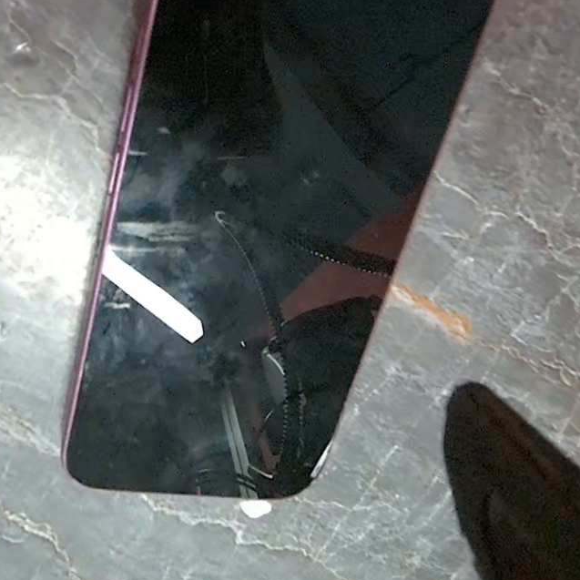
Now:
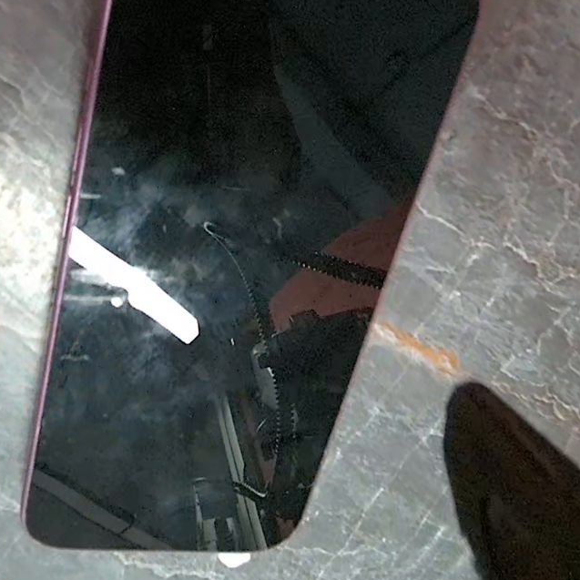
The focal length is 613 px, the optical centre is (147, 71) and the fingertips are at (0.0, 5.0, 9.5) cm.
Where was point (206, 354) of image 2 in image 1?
[238, 306]
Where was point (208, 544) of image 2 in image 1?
[234, 491]
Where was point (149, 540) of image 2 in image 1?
[179, 483]
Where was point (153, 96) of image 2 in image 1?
[197, 60]
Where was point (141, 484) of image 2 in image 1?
[173, 429]
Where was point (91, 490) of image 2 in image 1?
[128, 432]
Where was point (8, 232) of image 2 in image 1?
[58, 188]
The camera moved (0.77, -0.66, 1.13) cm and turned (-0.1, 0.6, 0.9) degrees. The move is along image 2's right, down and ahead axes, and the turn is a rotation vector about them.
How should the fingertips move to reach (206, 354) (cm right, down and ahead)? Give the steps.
Match in image 1: (238, 306)
Lens distortion: small
With the camera's turn undone = (238, 306) rotated by (0.1, -0.6, -0.9) degrees = (235, 303)
Parallax in y = 303 − 354 = -51 px
Pixels from centre = 303 − 71 = 232 px
Depth = (focal length × move down − pixels from centre × move ahead) ÷ parallax = (613 × (-0.66) − 232 × 1.13) ÷ (-51) = (-404.58 − 262.16) ÷ (-51) = -666.74 ÷ (-51) = 13.1 cm
Right of the camera ≈ 1.3 cm
Down from the camera ≈ 5.7 cm
From the fingertips = (right, down, depth) − fingertips = (1.3, 5.7, 13.1) − (0.0, 5.0, 9.5) = (1.3, 0.7, 3.6) cm
Between the fingers? no
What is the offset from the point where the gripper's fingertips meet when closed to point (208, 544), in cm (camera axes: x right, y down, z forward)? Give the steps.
Match in image 1: (234, 491)
Lens distortion: small
With the camera's turn undone = (234, 491) rotated by (0.1, -0.6, -0.9) degrees = (234, 487)
Parallax in y = 487 − 544 = -57 px
Pixels from centre = 487 − 71 = 416 px
Depth = (focal length × move down − pixels from centre × move ahead) ÷ parallax = (613 × (-0.66) − 416 × 1.13) ÷ (-57) = (-404.58 − 470.08) ÷ (-57) = -874.66 ÷ (-57) = 15.3 cm
Right of the camera ≈ 1.5 cm
Down from the camera ≈ 11.1 cm
From the fingertips = (right, down, depth) − fingertips = (1.5, 11.1, 15.3) − (0.0, 5.0, 9.5) = (1.5, 6.1, 5.8) cm
Between the fingers? no
